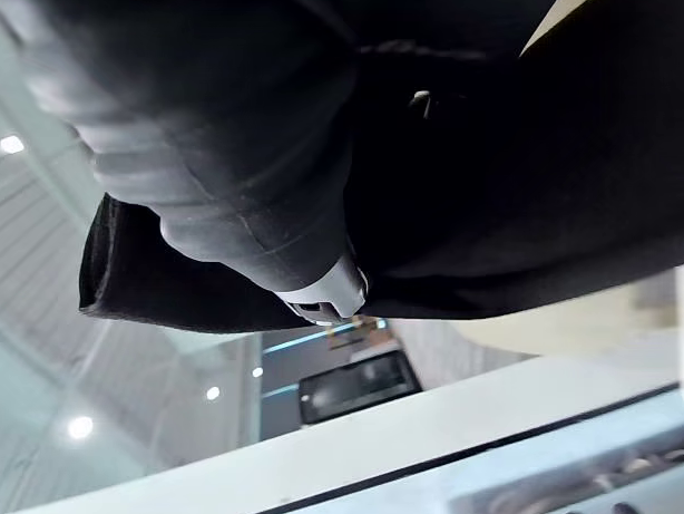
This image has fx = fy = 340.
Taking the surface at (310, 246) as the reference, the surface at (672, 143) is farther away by 4.6 centimetres.
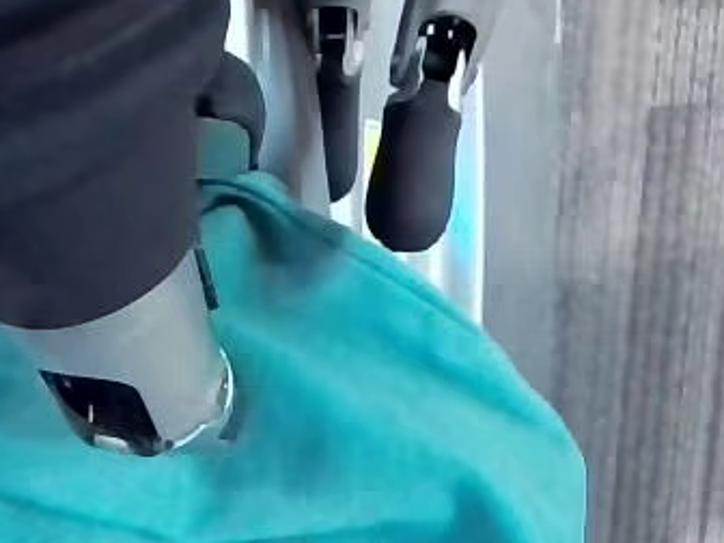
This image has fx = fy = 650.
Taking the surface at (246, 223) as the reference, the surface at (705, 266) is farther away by 24.0 centimetres.
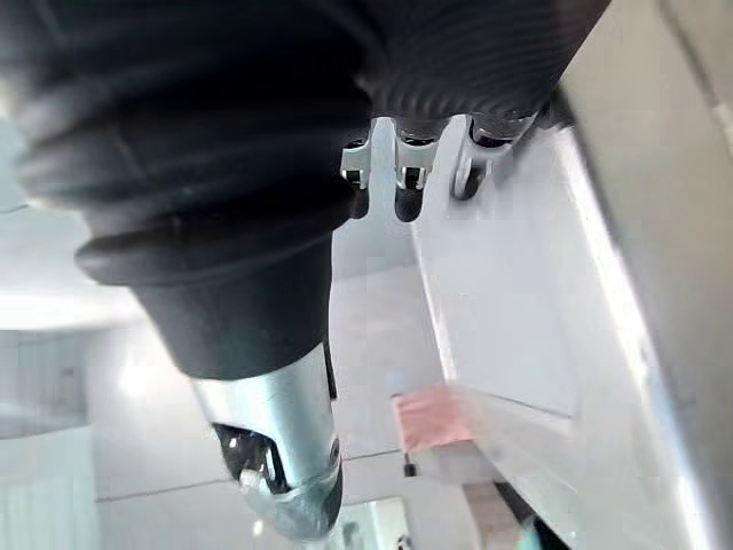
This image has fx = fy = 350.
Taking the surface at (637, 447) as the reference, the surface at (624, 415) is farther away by 2.4 centimetres.
